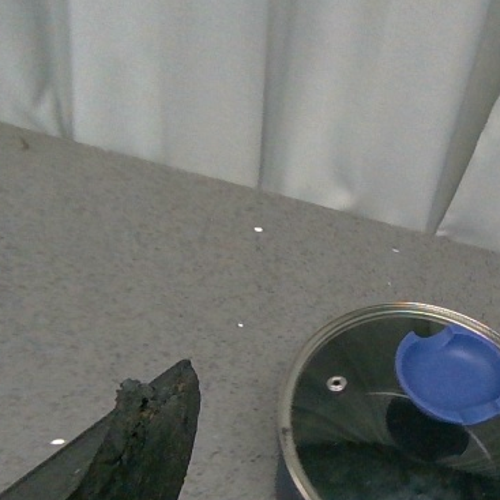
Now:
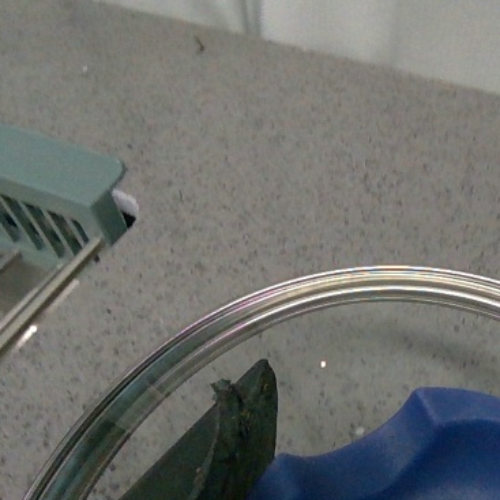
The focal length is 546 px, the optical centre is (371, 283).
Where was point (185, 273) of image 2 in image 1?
[11, 290]
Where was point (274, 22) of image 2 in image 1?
[83, 131]
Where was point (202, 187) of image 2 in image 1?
[24, 240]
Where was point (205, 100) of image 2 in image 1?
[27, 183]
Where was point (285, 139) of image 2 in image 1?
[85, 210]
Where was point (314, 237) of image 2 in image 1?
[99, 269]
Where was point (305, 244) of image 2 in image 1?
[93, 273]
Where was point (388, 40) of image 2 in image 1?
[161, 147]
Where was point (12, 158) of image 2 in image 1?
out of view
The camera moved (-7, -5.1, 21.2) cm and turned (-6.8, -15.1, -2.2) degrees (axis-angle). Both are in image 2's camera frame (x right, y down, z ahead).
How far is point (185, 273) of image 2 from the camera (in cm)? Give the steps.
Same point in image 1: (11, 290)
Lens distortion: small
With the camera's turn undone = (11, 290) rotated by (6.8, 15.1, 2.2) degrees = (190, 218)
Disparity in y = 218 - 273 = -55 px
Pixels from centre = 218 - 283 = -65 px
Depth = (focal length · move down - pixels from centre · move ahead) / disparity = (546 · (-5.1) - (-65) · 21.2) / (-55) = (-2784.6 - (-1378)) / (-55) = -1406.6 / (-55) = 25.6 cm
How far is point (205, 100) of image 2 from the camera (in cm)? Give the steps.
Same point in image 1: (27, 183)
Lens distortion: small
With the camera's turn undone = (27, 183) rotated by (6.8, 15.1, 2.2) degrees = (201, 120)
Disparity in y = 120 - 100 = 20 px
Pixels from centre = 120 - 283 = -163 px
Depth = (focal length · move down - pixels from centre · move ahead) / disparity = (546 · (-5.1) - (-163) · 21.2) / 20 = (-2784.6 - (-3455.6)) / 20 = 671 / 20 = 33.5 cm
